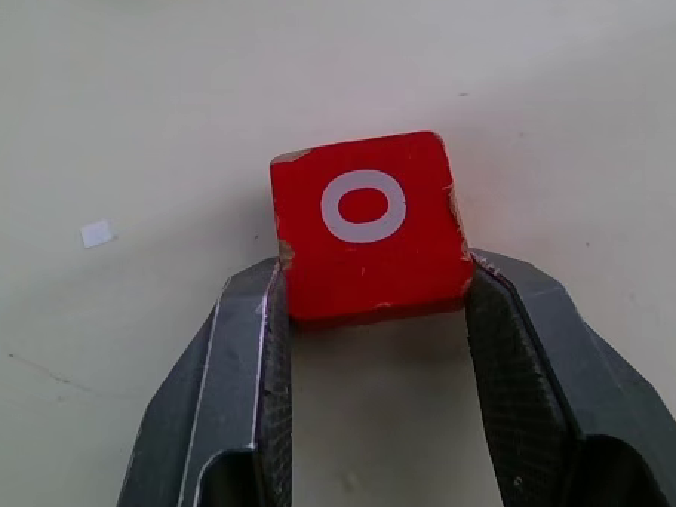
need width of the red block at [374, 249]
3.0 cm or so.
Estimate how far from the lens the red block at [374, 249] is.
The camera is 9.6 cm from the red block at [374, 249].
